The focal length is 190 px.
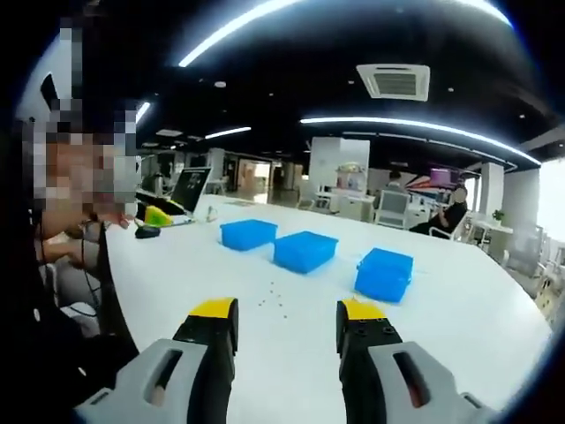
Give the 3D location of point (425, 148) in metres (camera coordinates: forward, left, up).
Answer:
(3.713, -3.700, 1.717)

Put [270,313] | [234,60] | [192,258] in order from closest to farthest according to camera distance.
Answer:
1. [270,313]
2. [192,258]
3. [234,60]

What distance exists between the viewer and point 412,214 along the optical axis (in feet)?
8.155

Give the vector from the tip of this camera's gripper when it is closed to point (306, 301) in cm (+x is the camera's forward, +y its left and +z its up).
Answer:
(18.6, -2.5, -10.6)

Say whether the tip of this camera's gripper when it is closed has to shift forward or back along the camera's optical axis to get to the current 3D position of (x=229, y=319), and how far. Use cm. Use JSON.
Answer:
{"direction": "back", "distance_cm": 4.8}

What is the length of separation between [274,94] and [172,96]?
2171 millimetres

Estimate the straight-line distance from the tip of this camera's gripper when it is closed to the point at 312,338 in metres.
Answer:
0.158

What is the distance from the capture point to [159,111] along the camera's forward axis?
129.42 inches

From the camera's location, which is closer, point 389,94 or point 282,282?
point 282,282

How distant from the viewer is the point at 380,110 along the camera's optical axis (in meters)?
2.797

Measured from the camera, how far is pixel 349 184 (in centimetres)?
397.9

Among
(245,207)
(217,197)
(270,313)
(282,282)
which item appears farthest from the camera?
(217,197)

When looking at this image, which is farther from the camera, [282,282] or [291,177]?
[291,177]

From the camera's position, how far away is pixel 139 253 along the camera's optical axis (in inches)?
14.86

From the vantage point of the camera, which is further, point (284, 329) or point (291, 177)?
point (291, 177)

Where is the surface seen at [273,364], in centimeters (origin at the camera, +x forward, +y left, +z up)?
(17.2, 1.6, -18.4)

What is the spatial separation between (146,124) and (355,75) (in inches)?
206.36

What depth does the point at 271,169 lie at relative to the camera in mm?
4547

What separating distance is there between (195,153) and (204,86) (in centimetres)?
231.3

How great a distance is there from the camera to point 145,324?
0.585ft

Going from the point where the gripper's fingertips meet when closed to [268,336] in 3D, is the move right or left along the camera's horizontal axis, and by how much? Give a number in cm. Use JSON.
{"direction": "left", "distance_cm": 3.7}

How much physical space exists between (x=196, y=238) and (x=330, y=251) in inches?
16.90

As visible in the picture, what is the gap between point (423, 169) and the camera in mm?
3847

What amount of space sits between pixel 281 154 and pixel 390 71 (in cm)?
335.0

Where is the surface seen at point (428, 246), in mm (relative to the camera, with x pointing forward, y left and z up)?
(653, -640, -151)

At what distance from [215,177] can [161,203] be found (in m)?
4.723

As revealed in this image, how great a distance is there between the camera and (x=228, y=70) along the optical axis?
2.142 meters
